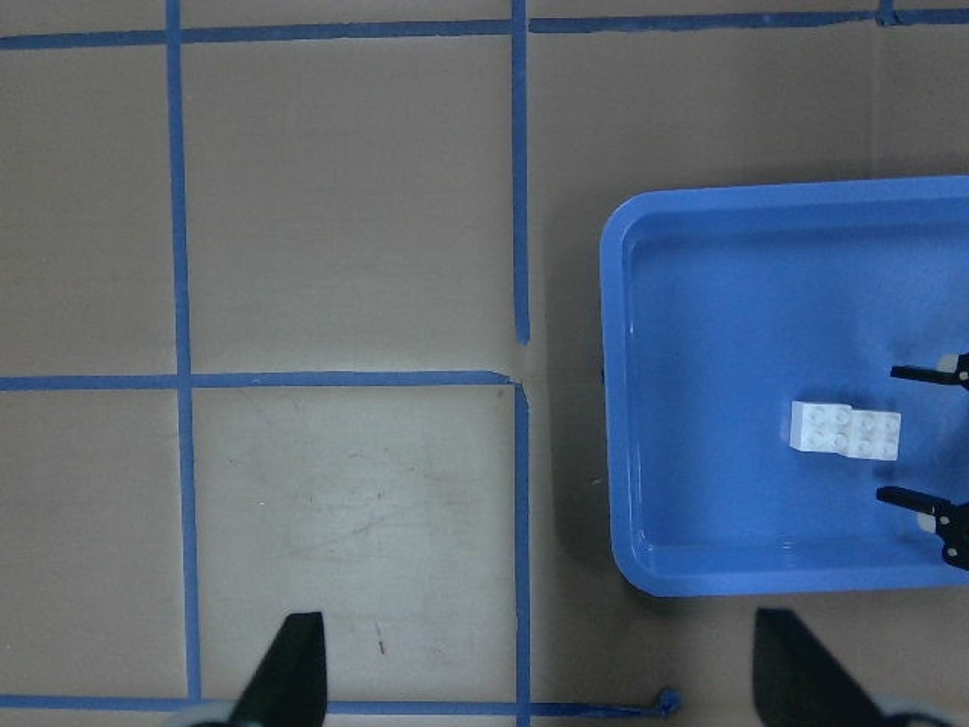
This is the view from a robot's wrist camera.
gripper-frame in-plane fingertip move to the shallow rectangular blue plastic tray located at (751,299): right by 16.6 centimeters; up by 6.7 centimeters
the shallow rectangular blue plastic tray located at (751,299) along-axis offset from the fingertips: 33.3 centimeters
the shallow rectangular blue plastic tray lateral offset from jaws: right by 16.6 centimeters
